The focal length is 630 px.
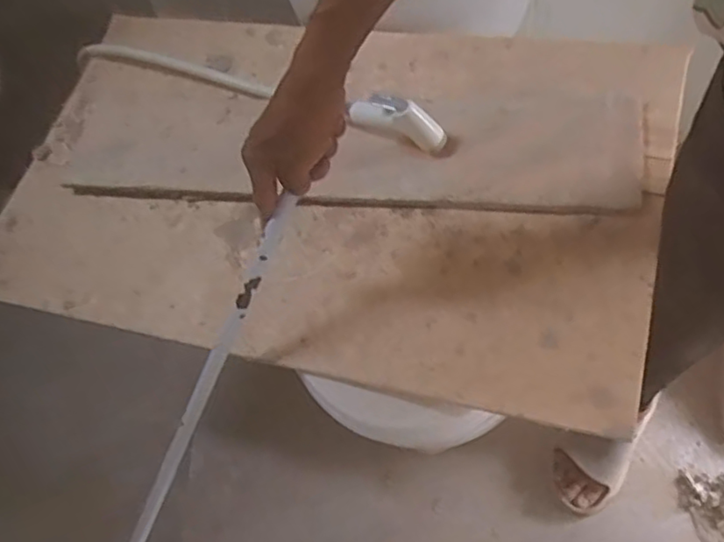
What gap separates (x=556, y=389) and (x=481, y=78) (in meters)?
0.39

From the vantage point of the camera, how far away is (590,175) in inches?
25.43

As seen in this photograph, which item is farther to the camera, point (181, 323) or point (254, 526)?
point (254, 526)

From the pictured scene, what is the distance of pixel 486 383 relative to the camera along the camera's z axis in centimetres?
58.7

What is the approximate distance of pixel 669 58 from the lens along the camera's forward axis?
69.8 cm

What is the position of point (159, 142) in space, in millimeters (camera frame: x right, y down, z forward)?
(-248, -158, 827)

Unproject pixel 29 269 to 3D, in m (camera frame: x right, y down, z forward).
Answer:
(-0.398, 0.000, 0.812)

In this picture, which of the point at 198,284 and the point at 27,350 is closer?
the point at 198,284

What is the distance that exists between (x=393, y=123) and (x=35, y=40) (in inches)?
25.13

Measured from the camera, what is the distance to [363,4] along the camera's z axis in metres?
0.45

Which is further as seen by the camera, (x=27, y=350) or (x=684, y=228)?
(x=27, y=350)

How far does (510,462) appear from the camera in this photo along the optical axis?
3.185 feet

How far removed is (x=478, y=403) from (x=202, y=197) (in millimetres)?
424

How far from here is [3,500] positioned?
3.622ft

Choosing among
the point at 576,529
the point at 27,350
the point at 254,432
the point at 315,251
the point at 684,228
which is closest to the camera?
the point at 684,228

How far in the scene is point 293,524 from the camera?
966 millimetres

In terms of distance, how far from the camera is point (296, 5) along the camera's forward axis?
34.56 inches

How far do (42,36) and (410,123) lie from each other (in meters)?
0.65

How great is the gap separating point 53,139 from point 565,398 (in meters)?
0.75

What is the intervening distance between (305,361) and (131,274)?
24.6 centimetres

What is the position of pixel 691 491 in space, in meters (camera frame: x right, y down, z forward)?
(0.512, 0.344, 0.922)

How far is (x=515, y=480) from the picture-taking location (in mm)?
962

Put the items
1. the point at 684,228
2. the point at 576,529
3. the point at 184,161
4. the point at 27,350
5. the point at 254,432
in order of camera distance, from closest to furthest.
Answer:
the point at 684,228
the point at 184,161
the point at 576,529
the point at 254,432
the point at 27,350
